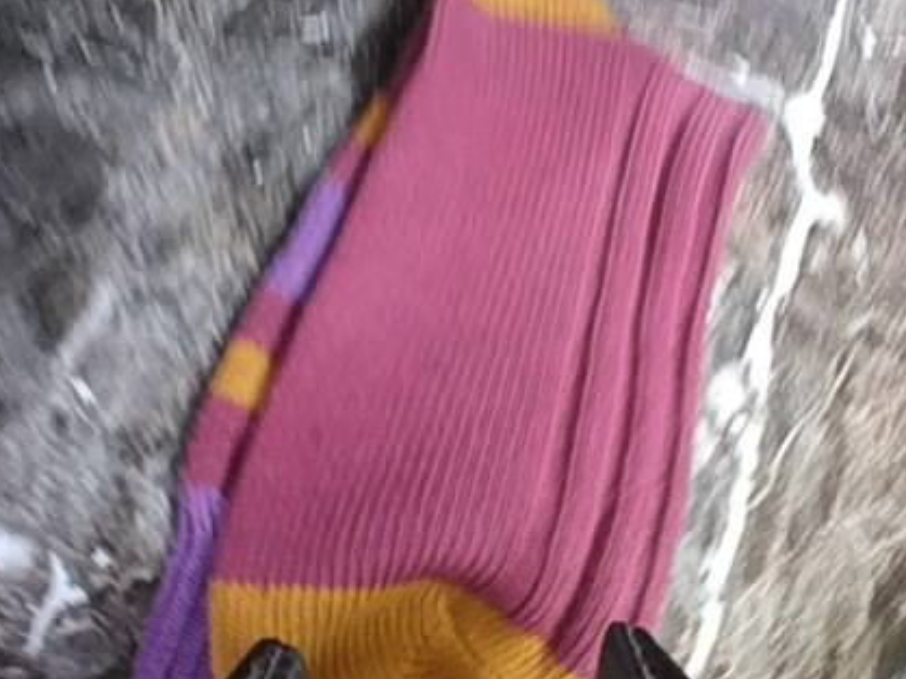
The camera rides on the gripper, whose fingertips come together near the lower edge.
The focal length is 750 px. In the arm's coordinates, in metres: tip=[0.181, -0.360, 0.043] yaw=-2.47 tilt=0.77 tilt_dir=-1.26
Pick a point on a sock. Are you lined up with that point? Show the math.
Sock: at (458, 482)
Spot straight below the gripper: (411, 637)
Offset right in the picture: about 0.007 m
Offset up in the picture: about 0.025 m
Picture right, in the arm's axes = (cos(yaw), sin(yaw)) = (cos(-2.47), sin(-2.47)) = (-0.783, -0.622)
Picture up, in the arm's axes = (-sin(yaw), cos(yaw)) = (0.622, -0.783)
Move = offset right * picture right + offset up * picture up = 0.007 * (-0.783, -0.622) + 0.025 * (0.622, -0.783) = (0.010, -0.024) m
Goal = tip + move = (0.181, -0.360) + (0.010, -0.024) = (0.191, -0.384) m
Distance to move = sqrt(0.010^2 + (-0.024)^2) = 0.026 m
Lined up (within 0.02 m)? 0.026 >= 0.02, so no
